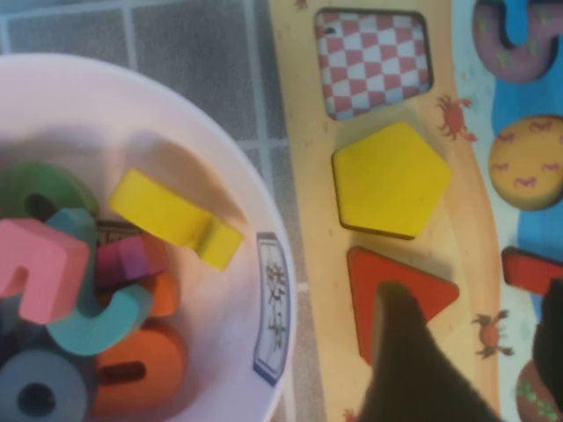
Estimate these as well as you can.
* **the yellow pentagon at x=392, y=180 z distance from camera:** 6.5 inches
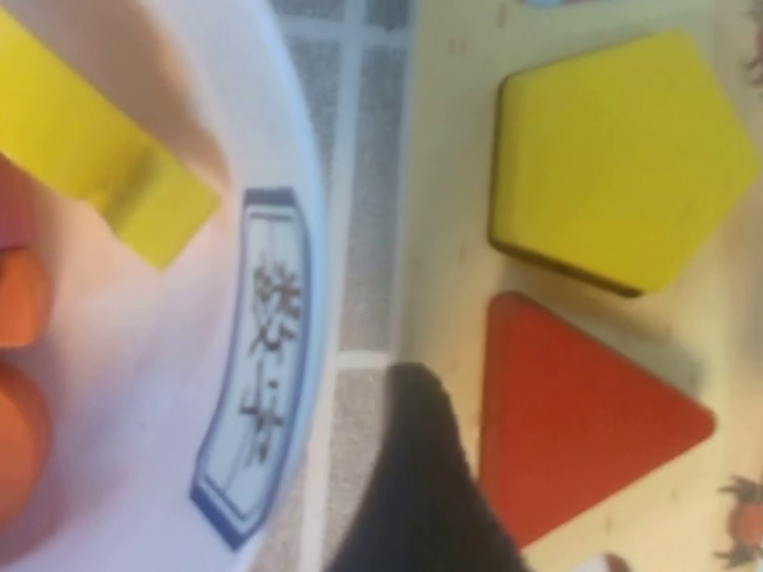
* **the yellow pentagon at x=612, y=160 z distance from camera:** 5.0 inches
